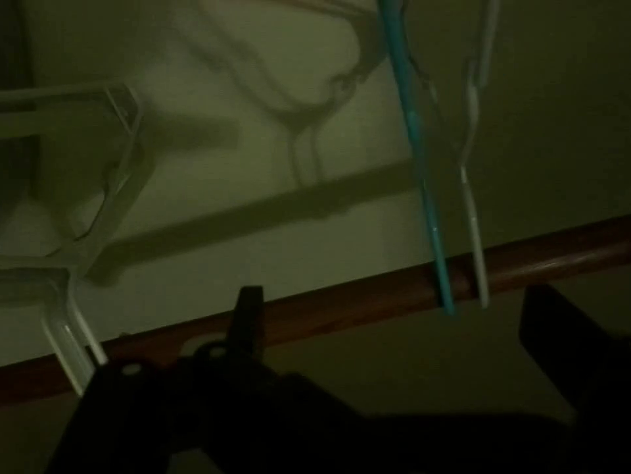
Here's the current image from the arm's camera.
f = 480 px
> How far apart, point to point, are pixel (250, 64) and pixel (472, 24)?
A) 13.2 cm B) 3.8 cm C) 24.4 cm D) 7.1 cm
C) 24.4 cm
> Give the 3D distance separating the red-brown rod seen at (342, 308) and pixel (202, 311).
A) 23.1 cm B) 35.2 cm
B) 35.2 cm
> I want to know how far pixel (202, 311) is from the camera.
A) 132.7 cm B) 273.9 cm C) 64.3 cm
C) 64.3 cm
> which is nearer, pixel (302, 309) or pixel (36, 93)
A) pixel (36, 93) B) pixel (302, 309)
B) pixel (302, 309)
> Please estimate how far pixel (563, 42) lies from pixel (36, 93).
A) 33.5 cm B) 164.4 cm C) 57.0 cm D) 96.8 cm
C) 57.0 cm
> What's the camera's distance to the red-brown rod seen at (342, 308)?
A) 19.6 cm B) 34.0 cm
B) 34.0 cm
> I need the depth offset of pixel (250, 64) relative to pixel (213, 332), please.
A) 12.3 cm B) 19.0 cm
B) 19.0 cm
> Depth of pixel (563, 42) from the viewer?
A) 102.2 cm B) 200.0 cm C) 52.2 cm
C) 52.2 cm
